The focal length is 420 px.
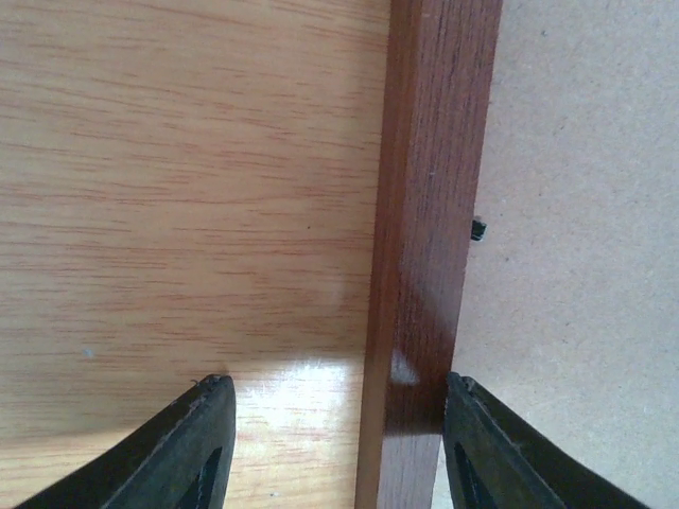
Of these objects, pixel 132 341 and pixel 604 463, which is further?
pixel 604 463

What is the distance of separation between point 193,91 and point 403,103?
0.129ft

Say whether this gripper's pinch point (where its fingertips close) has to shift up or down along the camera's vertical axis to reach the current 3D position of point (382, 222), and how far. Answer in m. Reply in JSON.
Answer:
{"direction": "up", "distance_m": 0.040}

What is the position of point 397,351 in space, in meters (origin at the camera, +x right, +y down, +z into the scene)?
(0.013, 0.021, 0.088)

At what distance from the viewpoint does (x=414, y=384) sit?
0.091 m

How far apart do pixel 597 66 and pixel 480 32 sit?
3.6 cm

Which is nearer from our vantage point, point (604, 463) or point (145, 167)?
point (145, 167)

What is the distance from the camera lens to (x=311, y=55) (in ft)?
0.262

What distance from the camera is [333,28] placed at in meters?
0.079

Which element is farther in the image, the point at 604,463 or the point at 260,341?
the point at 604,463

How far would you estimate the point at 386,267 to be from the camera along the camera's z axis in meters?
0.088

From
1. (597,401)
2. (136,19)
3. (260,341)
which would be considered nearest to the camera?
(136,19)

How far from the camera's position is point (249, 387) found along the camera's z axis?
0.098m

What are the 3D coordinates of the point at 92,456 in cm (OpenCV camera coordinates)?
(-5.6, 4.7, 9.4)

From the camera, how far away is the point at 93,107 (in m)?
0.074

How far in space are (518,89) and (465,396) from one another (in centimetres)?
6.4

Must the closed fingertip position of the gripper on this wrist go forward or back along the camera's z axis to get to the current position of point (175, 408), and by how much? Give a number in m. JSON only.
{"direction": "back", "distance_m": 0.021}

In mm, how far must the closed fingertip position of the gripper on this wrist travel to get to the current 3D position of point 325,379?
8

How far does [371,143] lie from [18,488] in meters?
0.109

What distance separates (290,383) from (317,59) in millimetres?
72

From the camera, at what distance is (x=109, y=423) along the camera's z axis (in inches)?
3.65

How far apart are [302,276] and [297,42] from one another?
0.156 feet

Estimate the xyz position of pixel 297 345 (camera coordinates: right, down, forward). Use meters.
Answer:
(-0.009, 0.022, 0.098)

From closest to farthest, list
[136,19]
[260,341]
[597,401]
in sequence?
[136,19] → [260,341] → [597,401]

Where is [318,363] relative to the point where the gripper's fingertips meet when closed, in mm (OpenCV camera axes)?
(-5, -7, 5)

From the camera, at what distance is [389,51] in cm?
8.2

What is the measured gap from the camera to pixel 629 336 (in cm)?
11.4
